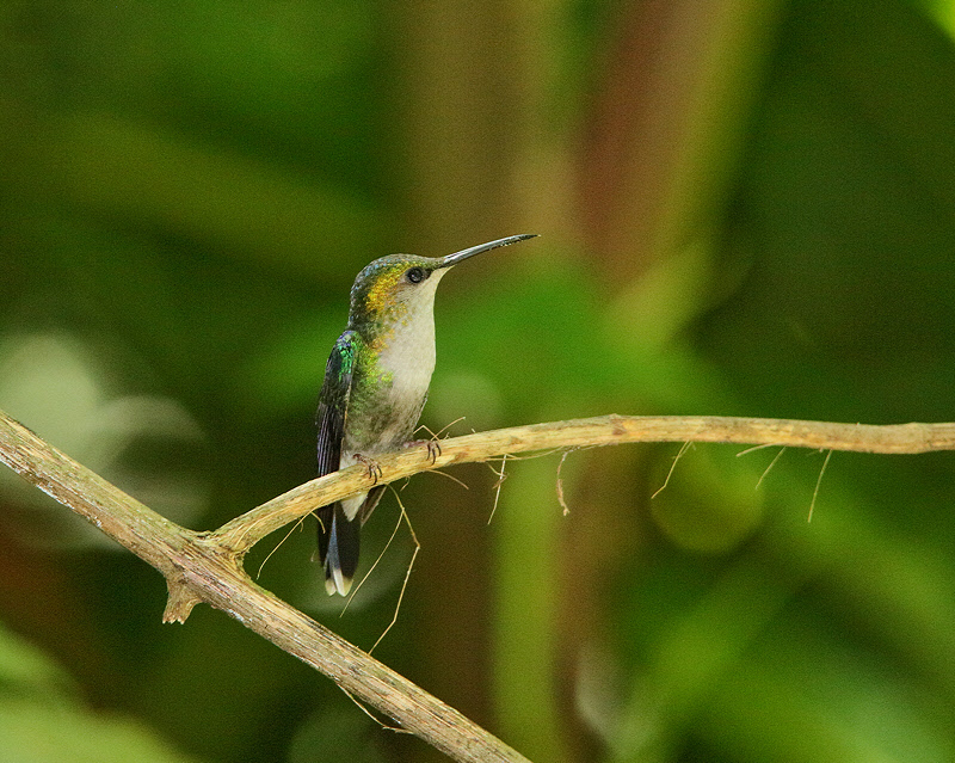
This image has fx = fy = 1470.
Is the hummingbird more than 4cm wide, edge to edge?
No.
